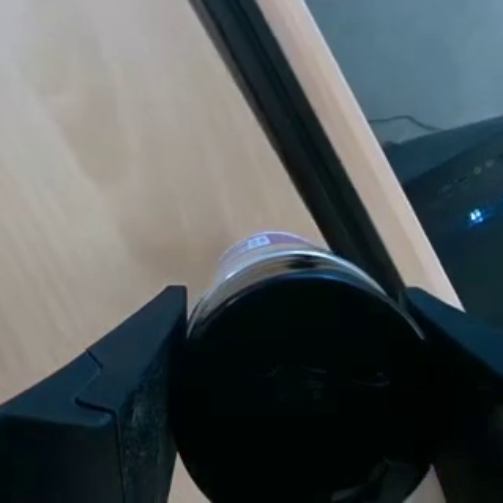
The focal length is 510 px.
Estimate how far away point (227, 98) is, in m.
0.204
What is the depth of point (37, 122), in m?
0.205
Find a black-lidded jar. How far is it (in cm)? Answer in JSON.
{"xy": [303, 402], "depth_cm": 8.4}
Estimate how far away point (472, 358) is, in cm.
7.3
